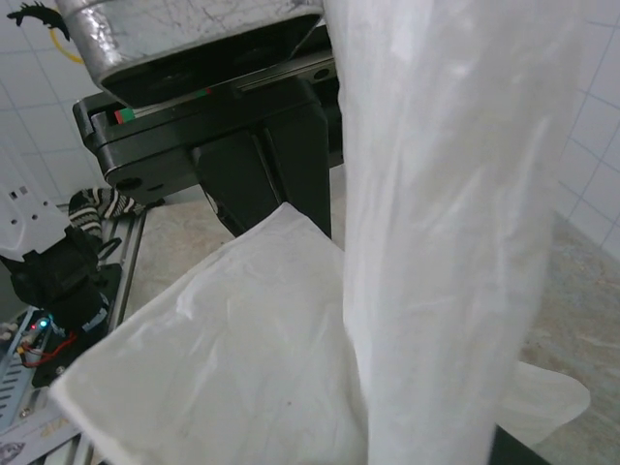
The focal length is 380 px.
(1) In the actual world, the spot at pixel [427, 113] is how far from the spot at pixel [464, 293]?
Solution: 3.2 cm
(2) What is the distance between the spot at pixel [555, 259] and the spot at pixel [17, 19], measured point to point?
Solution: 88.3 cm
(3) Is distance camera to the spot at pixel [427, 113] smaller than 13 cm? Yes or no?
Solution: yes
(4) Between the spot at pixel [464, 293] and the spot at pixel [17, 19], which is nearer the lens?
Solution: the spot at pixel [464, 293]
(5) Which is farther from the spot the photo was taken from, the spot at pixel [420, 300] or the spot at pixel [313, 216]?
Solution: the spot at pixel [313, 216]
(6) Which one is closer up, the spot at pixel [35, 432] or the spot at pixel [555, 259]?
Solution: the spot at pixel [35, 432]
